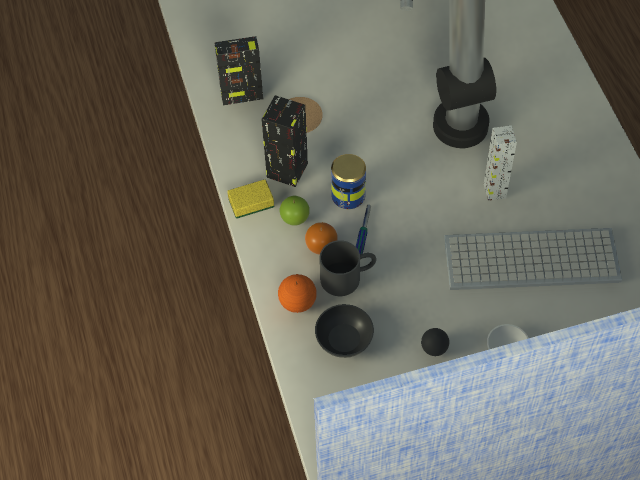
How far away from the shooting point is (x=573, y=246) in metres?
2.64

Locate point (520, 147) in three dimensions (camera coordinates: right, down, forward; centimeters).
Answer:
(44.9, -20.7, 280.5)

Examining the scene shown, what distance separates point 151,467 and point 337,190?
1004 millimetres

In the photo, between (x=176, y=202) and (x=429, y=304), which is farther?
(x=176, y=202)

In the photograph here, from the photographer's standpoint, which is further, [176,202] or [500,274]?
[176,202]

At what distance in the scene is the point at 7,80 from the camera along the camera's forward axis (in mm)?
3934

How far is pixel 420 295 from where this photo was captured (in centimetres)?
260.3

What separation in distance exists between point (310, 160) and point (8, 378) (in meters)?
1.14

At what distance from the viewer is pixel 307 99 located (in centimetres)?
288.4

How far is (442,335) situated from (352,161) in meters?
0.43

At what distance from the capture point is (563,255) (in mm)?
2630

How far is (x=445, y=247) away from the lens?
265.4 centimetres

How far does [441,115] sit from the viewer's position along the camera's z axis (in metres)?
2.81

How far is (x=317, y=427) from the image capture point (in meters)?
1.89

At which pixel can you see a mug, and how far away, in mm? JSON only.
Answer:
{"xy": [342, 267], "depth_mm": 2638}

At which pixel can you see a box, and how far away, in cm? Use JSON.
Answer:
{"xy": [499, 162], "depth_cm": 261.2}

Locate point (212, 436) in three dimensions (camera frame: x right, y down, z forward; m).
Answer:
(-0.281, 0.513, 3.271)

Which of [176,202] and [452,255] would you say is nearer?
[452,255]

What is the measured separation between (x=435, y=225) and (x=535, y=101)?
0.42 m
